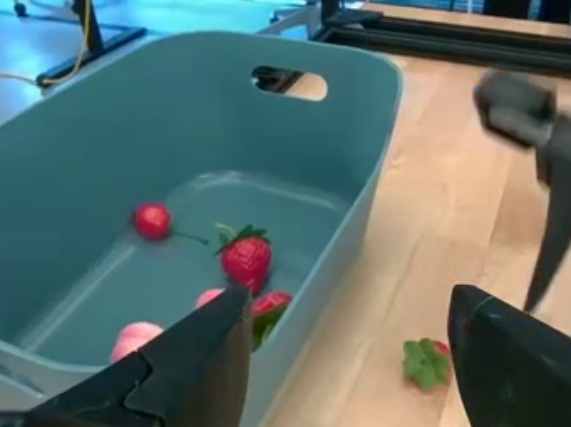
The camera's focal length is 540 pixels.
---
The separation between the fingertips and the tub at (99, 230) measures 29 cm.
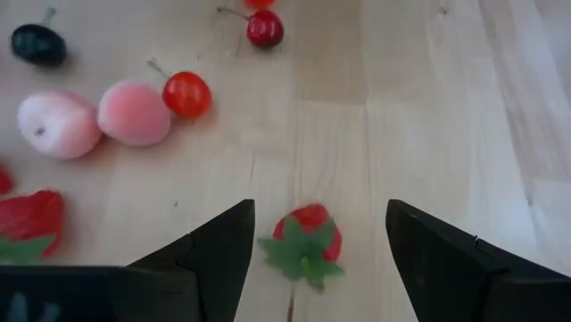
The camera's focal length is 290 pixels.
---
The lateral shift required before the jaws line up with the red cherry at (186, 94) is 6 cm left.
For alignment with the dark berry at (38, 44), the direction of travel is left.
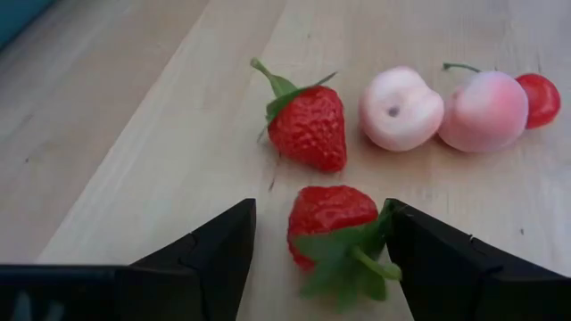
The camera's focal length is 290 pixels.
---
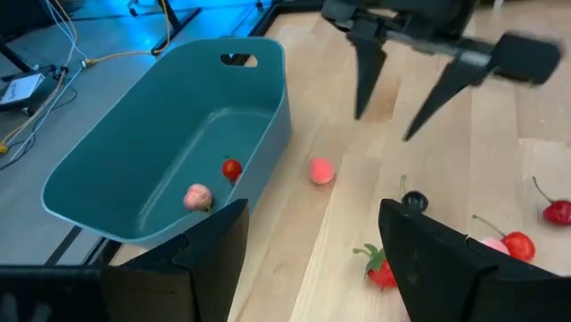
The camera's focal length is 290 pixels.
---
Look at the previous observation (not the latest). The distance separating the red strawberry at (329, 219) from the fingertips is 2 cm.
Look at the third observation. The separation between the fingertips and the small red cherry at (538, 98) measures 11 cm.
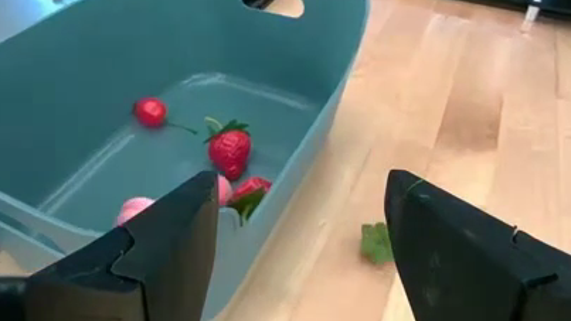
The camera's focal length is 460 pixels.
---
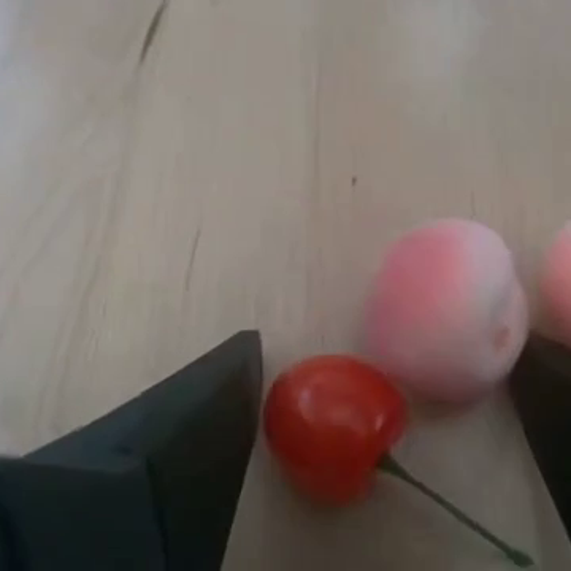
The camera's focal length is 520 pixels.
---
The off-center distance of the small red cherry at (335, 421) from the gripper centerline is 1 cm left.
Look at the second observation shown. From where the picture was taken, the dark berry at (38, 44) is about 16 cm away.
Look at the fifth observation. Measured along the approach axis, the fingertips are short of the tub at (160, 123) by 27 cm.
